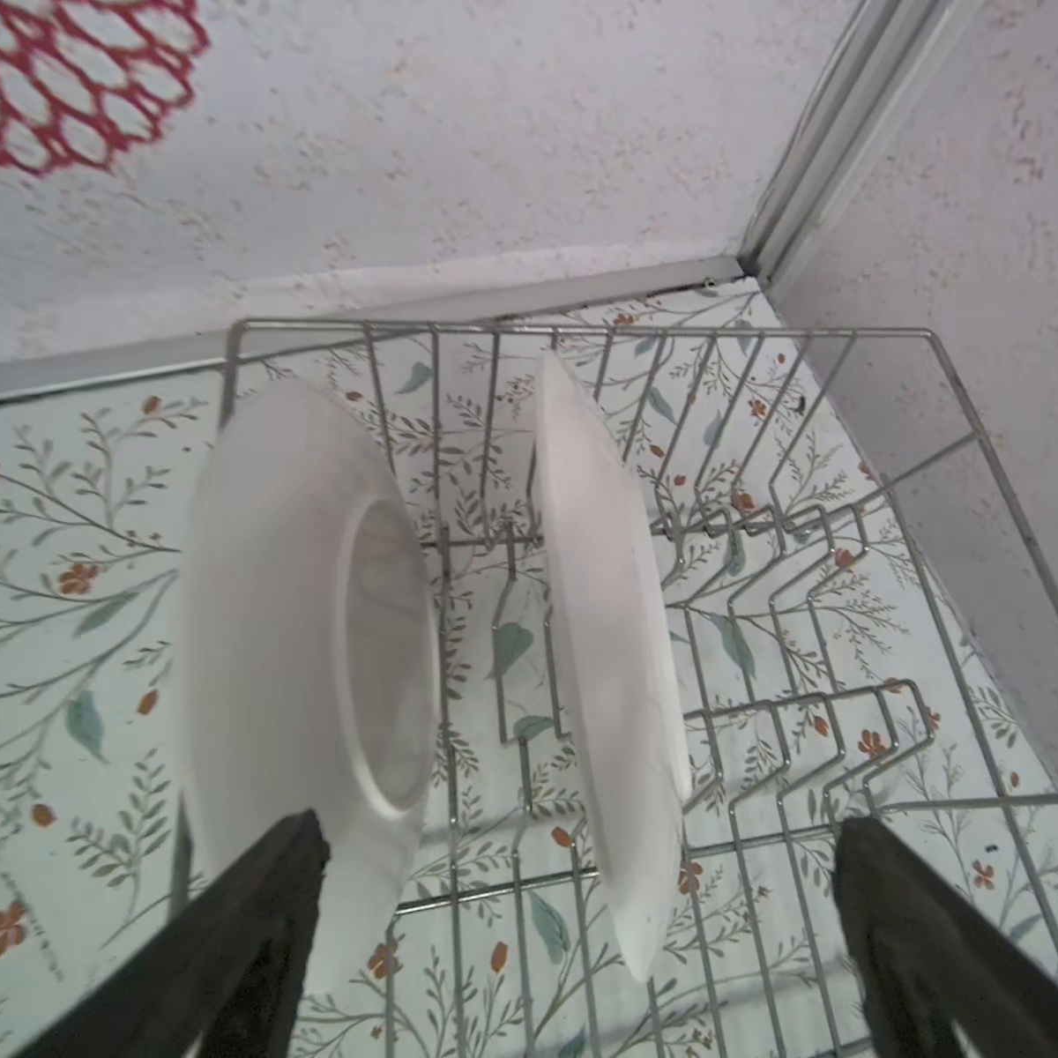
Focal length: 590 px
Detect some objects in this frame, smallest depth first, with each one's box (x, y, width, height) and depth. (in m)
- white plate: [536, 354, 154, 627], 0.136 m
- white plate: [168, 380, 272, 612], 0.150 m

